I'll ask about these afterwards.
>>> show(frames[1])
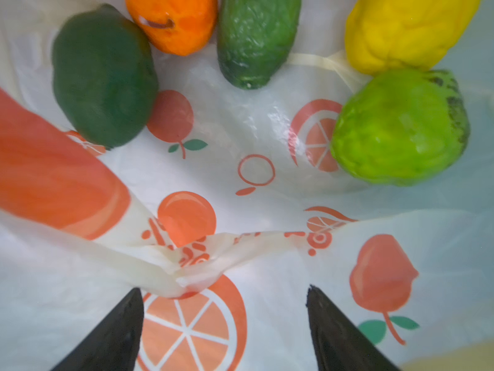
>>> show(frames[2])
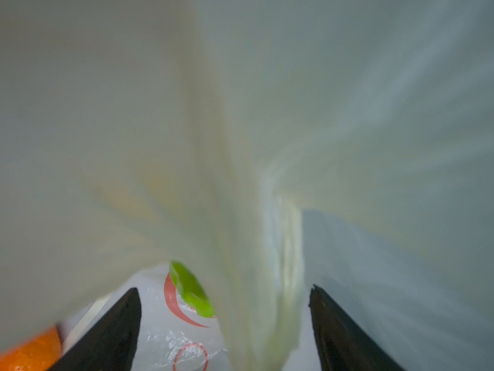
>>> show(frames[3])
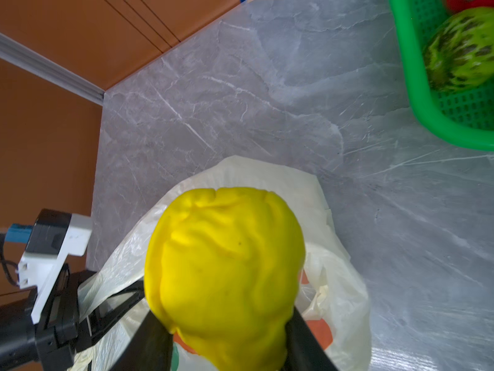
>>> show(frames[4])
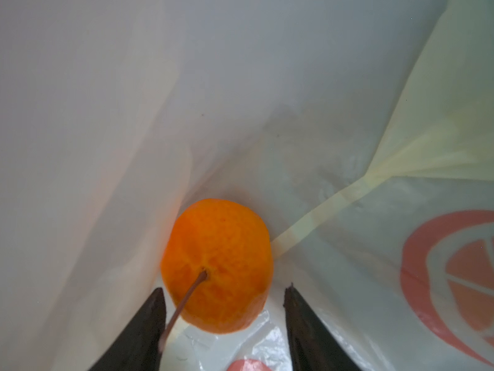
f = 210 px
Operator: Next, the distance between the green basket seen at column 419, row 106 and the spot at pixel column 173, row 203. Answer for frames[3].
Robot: 25.2 cm or so.
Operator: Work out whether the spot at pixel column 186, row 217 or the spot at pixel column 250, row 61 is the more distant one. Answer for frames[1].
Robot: It's the spot at pixel column 186, row 217.
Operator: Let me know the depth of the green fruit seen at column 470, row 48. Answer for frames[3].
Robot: It's 22.2 cm away.
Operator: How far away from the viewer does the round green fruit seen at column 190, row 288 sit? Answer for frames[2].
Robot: Roughly 17.5 cm.
